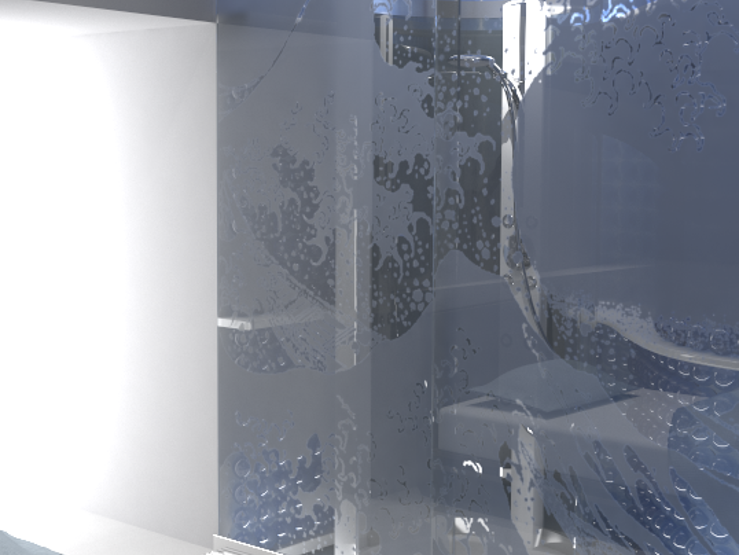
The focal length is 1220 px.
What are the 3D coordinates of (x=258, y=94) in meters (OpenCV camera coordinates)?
(-0.40, -0.66, 4.35)

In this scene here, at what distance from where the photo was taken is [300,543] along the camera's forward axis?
14.4 ft

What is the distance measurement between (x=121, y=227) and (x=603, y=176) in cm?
222

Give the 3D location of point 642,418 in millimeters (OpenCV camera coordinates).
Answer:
(772, 398, 3453)

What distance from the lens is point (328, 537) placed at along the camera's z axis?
430cm

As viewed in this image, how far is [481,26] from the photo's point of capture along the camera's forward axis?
12.1 ft

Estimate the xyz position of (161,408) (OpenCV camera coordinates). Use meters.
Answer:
(-0.82, 0.52, 4.85)

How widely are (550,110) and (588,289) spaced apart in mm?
536

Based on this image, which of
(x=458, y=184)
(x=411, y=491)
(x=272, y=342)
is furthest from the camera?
(x=272, y=342)

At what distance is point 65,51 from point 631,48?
2.64m

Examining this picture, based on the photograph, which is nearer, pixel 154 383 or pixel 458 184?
pixel 458 184

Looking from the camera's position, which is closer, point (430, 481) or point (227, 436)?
point (430, 481)

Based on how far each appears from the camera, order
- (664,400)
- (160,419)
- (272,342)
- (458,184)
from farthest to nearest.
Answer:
(160,419) > (272,342) > (458,184) > (664,400)

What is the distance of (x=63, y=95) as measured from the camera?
201 inches

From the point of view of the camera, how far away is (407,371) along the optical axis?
4.01 meters

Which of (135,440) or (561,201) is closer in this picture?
(561,201)

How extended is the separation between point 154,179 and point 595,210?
1.98 m

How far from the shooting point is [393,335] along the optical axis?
13.3ft

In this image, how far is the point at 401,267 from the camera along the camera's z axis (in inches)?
157

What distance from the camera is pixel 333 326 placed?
4.21 m

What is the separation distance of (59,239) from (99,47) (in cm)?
85

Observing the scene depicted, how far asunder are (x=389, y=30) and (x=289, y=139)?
571 millimetres

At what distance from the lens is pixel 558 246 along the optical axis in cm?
358
